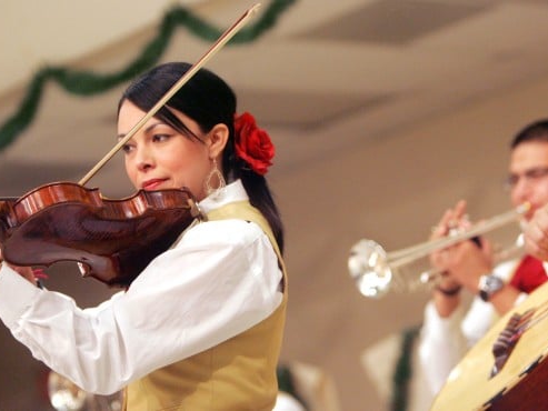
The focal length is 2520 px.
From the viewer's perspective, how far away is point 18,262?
4103 mm

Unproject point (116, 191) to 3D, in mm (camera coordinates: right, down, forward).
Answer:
(-890, -78, 14214)

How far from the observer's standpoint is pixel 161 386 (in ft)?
14.3

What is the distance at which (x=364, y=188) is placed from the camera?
1390 cm

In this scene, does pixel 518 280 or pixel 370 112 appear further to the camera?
pixel 370 112

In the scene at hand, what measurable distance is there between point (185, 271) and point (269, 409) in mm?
385

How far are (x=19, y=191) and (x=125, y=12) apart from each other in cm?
407

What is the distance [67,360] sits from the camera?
4065 mm

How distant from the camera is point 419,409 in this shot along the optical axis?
464 inches

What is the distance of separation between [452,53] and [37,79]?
1982mm

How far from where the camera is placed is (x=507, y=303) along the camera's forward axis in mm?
7203

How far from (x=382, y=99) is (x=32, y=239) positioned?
27.5 ft

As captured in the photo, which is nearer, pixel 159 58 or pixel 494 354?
pixel 494 354

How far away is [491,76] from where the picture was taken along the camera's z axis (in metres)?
11.9

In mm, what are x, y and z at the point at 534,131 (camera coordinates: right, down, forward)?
(795, -226, 7715)

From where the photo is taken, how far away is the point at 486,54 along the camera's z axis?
11.3 meters

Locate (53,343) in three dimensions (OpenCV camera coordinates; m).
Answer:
(-0.36, 0.22, 4.07)

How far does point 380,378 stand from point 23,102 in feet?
10.3

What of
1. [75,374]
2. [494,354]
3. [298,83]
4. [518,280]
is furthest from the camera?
[298,83]

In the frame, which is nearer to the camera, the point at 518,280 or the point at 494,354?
the point at 494,354

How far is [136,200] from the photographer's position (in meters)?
4.24

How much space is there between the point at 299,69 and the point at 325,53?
29 centimetres

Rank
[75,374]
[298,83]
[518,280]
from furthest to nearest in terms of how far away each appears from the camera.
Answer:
1. [298,83]
2. [518,280]
3. [75,374]
